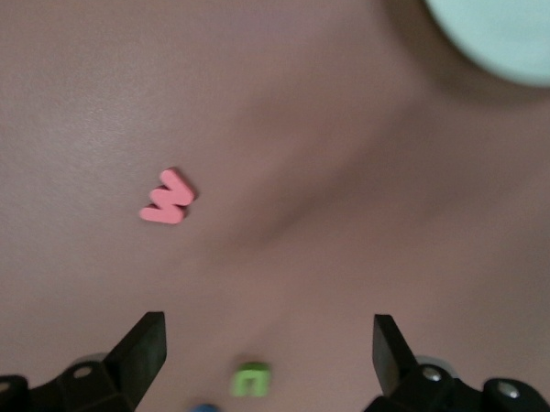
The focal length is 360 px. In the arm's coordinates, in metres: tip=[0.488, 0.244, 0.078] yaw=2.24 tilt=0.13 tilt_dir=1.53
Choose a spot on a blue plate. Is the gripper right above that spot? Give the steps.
Blue plate: at (518, 23)
Going straight down, the gripper lands at: (266, 255)
Gap right in the image ≈ 0.165 m
Gap up in the image ≈ 0.152 m
Image right, in the arm's axes = (cos(yaw), sin(yaw)) = (cos(2.24), sin(2.24)) = (-0.620, 0.784)
Image up, in the arm's axes = (-sin(yaw), cos(yaw)) = (-0.784, -0.620)
Move = gap right × image right + gap up × image up = 0.165 × (-0.620, 0.784) + 0.152 × (-0.784, -0.620) = (-0.221, 0.035) m
Goal = tip + move = (0.488, 0.244) + (-0.221, 0.035) = (0.267, 0.279) m
Length of the move = √((-0.221)² + 0.035²) = 0.224 m
Lined up (within 0.02 m)? 0.224 ≥ 0.02, so no
